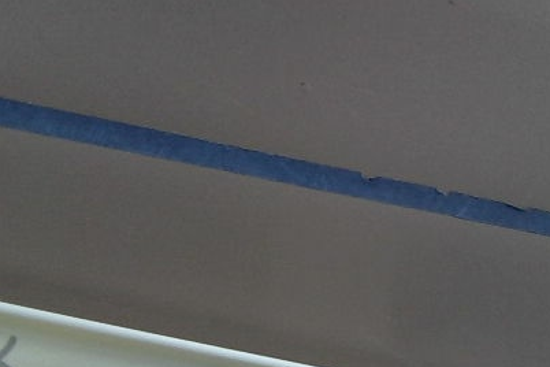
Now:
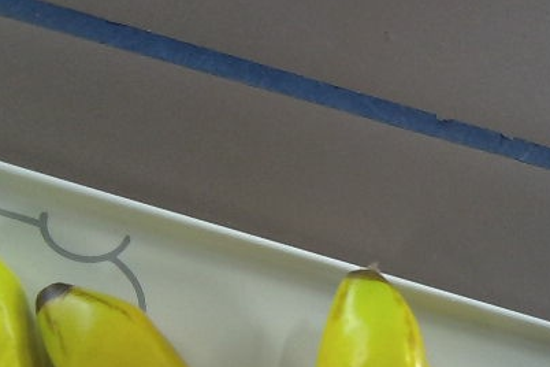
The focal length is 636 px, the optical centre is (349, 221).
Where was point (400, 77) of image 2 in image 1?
[318, 133]
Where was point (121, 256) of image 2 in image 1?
[6, 359]
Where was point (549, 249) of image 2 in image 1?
[490, 314]
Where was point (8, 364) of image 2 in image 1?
out of view
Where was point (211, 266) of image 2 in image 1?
[108, 362]
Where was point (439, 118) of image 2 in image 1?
[364, 176]
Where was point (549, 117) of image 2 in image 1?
[490, 165]
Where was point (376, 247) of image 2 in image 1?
[295, 326]
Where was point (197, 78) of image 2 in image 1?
[87, 152]
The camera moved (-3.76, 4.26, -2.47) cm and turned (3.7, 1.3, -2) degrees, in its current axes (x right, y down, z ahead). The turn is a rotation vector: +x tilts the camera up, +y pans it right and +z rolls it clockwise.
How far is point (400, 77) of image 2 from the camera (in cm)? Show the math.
In image 1: (318, 133)
Lens distortion: small
Without the rotation = (318, 133) rotated by (-3.7, -1.3, 2) degrees = (306, 173)
Parallax in y = 173 - 77 = 96 px
Pixels from centre = 173 - 221 = -48 px
Depth = (focal length · move down - pixels from centre · move ahead) / parallax = (636 · 4.26 - (-48) · (-2.47)) / 96 = (2709.36 - 118.56) / 96 = 2590.8 / 96 = 27.0 cm
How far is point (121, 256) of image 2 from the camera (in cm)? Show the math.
In image 1: (6, 359)
Lens distortion: small
Without the rotation = (6, 359) rotated by (-3.7, -1.3, 2) degrees = (-24, 392)
Parallax in x = -24 - 121 = -145 px
Pixels from centre = -24 - 349 = -373 px
Depth = (focal length · move right - pixels from centre · move ahead) / parallax = (636 · (-3.76) - (-373) · (-2.47)) / (-145) = (-2391.36 - 921.31) / (-145) = -3312.67 / (-145) = 22.8 cm
